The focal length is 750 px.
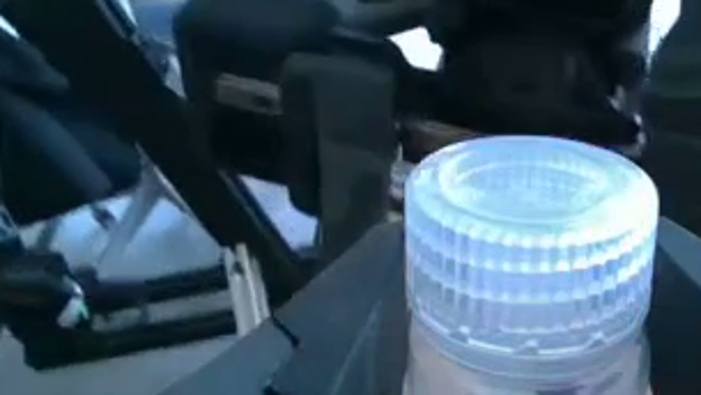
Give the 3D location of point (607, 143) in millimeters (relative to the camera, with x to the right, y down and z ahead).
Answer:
(66, -14, 183)

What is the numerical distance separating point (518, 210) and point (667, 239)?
0.079 feet

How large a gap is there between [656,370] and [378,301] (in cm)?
3.7

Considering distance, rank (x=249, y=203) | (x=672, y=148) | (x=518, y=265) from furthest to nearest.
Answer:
(x=249, y=203)
(x=672, y=148)
(x=518, y=265)

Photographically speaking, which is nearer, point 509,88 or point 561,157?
point 561,157

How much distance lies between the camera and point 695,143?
0.168 meters

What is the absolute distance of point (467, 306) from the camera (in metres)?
0.084

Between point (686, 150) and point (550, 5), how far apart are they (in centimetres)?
4.8

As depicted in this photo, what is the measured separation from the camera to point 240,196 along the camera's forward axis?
1.835ft

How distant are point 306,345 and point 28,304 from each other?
0.674 metres

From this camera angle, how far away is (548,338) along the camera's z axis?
82mm

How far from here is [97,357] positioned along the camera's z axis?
738 mm

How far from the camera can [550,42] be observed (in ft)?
0.583

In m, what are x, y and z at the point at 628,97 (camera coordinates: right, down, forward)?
(0.071, -0.025, 0.181)

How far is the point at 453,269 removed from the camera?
0.276ft

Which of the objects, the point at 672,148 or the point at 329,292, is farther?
the point at 672,148

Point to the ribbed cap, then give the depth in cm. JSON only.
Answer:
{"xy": [532, 258], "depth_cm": 7.8}

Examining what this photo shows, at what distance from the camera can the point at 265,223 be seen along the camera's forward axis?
1.923 ft
